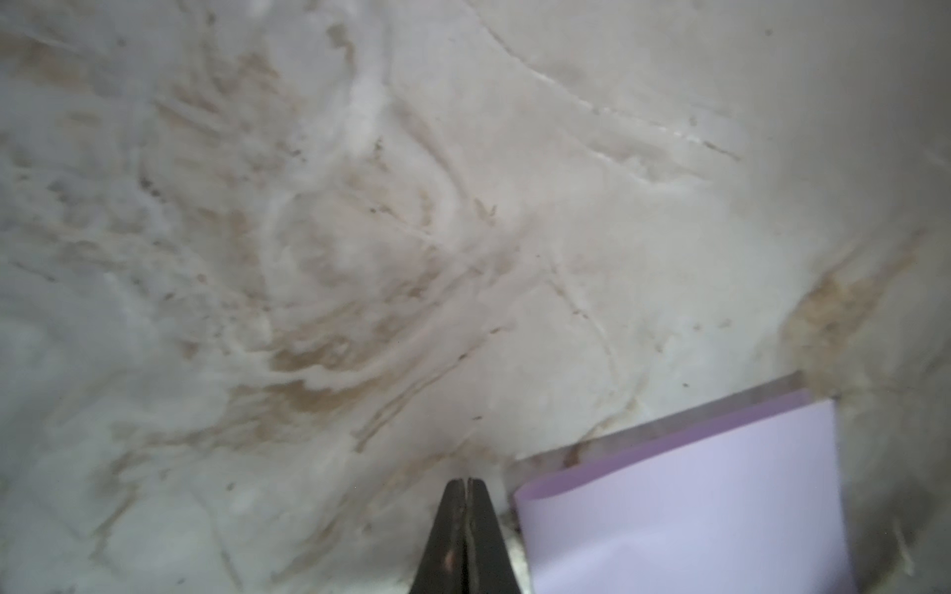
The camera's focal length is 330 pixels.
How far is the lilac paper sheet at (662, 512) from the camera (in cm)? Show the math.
Real size ≈ 10.1 cm
Endpoints: (522, 530), (838, 491)
Size in pixels = sqrt((838 - 522)^2 + (530 - 491)^2) = 318 px
Depth = focal length * real size / size in pixels = 330 * 10.1 / 318 = 10.5 cm
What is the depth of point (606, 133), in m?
0.101
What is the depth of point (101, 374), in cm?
9.5
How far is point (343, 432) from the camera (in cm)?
9.8
